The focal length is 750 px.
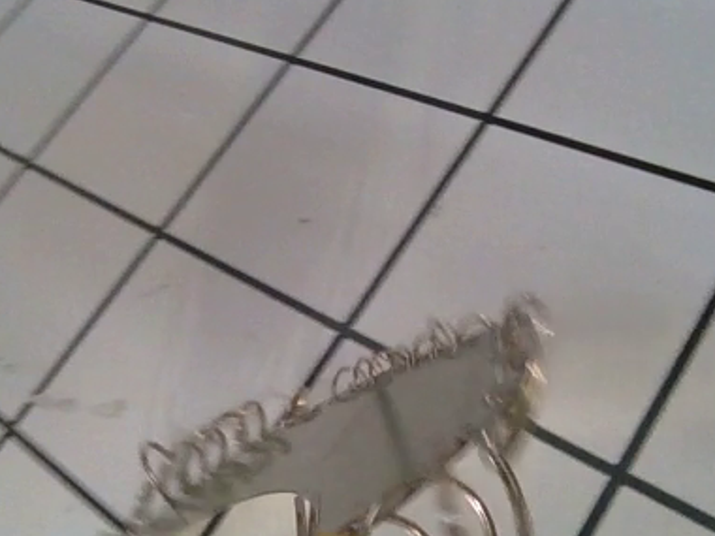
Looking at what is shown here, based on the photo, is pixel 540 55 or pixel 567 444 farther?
pixel 540 55

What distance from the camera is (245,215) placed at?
303 millimetres

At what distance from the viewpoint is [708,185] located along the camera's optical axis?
255mm

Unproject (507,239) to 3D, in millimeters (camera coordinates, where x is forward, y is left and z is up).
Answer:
(265, -51, 9)

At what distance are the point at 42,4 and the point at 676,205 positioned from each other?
35.9 centimetres

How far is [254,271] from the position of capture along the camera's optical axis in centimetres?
28.8

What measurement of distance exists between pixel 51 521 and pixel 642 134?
0.827 feet

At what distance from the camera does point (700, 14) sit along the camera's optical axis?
29.0 centimetres

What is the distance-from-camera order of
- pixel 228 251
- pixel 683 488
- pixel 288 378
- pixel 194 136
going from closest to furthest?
1. pixel 683 488
2. pixel 288 378
3. pixel 228 251
4. pixel 194 136

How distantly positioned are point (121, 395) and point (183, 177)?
0.332 feet

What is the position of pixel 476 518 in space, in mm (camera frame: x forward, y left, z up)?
(221, -35, -74)

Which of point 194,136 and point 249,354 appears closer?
point 249,354

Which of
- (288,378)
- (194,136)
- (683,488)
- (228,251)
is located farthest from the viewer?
(194,136)

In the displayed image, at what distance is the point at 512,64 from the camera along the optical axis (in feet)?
0.994

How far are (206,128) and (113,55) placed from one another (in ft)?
0.289

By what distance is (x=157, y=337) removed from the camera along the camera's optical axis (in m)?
0.285

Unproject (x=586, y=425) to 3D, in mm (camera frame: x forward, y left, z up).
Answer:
(226, -68, -47)

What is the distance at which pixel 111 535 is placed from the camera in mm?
248

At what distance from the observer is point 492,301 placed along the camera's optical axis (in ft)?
0.836

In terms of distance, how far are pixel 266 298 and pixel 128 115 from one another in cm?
13.6

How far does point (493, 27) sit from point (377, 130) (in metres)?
0.065

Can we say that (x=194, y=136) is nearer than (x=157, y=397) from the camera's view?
No

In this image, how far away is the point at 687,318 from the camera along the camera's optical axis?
0.235 metres
